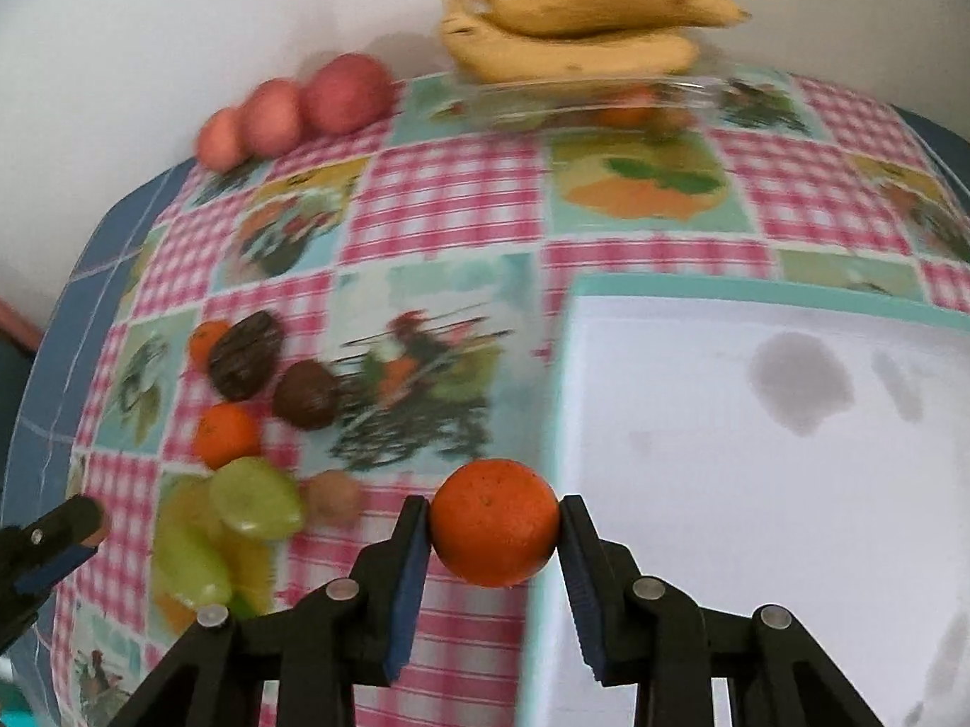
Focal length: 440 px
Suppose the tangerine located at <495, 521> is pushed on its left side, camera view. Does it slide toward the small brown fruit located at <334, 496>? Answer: no
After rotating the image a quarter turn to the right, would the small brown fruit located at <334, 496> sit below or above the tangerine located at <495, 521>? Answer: above
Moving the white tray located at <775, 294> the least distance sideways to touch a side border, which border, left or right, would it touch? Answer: right
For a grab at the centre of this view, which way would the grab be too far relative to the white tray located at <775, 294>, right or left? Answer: left
